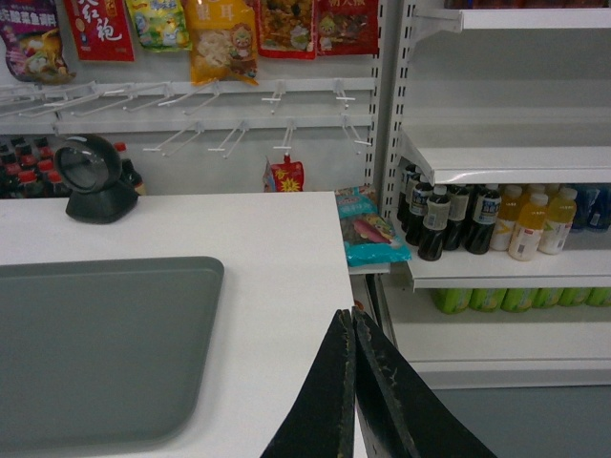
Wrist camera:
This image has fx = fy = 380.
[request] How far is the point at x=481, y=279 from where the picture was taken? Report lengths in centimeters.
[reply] 97.3 centimeters
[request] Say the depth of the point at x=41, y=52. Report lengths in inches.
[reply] 35.4 inches
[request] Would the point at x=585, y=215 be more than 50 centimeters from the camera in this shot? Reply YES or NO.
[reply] YES
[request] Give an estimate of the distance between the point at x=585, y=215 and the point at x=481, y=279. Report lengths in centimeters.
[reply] 42.9 centimeters
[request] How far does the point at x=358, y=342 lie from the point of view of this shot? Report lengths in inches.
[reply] 3.3 inches
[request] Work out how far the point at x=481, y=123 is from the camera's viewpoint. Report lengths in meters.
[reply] 1.085 meters
